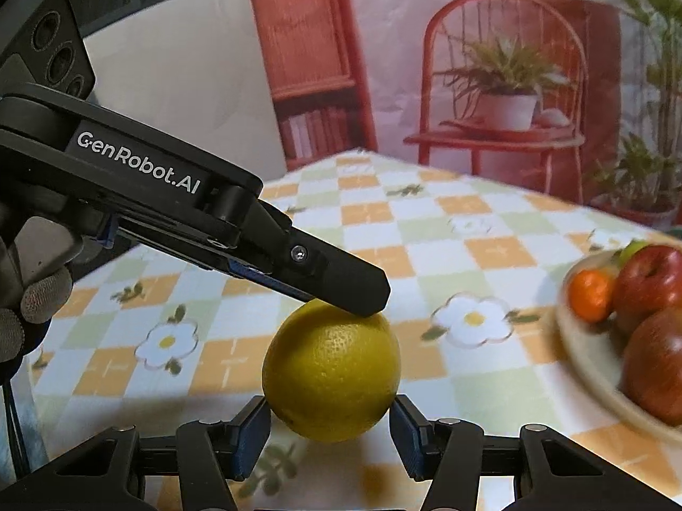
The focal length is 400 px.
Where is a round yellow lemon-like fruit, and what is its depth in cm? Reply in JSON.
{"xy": [332, 366], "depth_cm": 12.4}
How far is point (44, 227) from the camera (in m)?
0.113
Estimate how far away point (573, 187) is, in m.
0.833
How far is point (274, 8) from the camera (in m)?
0.645
